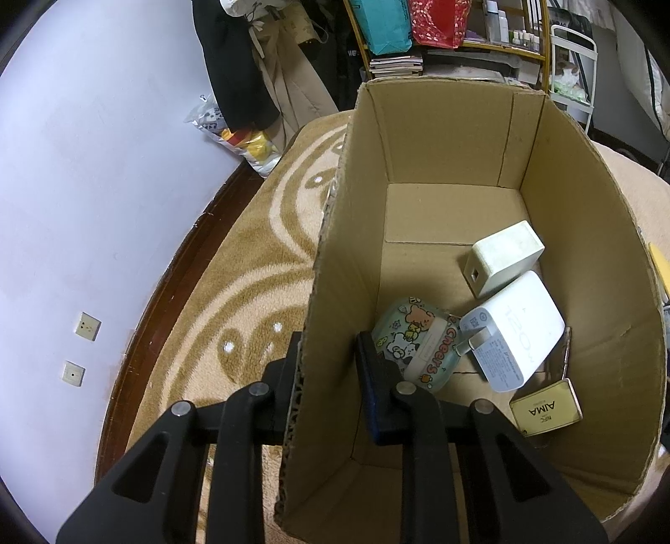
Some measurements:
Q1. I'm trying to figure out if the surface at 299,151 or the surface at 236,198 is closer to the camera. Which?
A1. the surface at 299,151

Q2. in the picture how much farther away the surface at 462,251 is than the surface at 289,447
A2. 120 mm

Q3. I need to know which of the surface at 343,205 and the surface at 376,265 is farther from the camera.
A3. the surface at 376,265

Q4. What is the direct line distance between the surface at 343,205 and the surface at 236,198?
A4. 1115 mm

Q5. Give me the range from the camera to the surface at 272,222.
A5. 290 mm

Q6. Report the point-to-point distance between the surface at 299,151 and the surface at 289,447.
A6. 388 mm

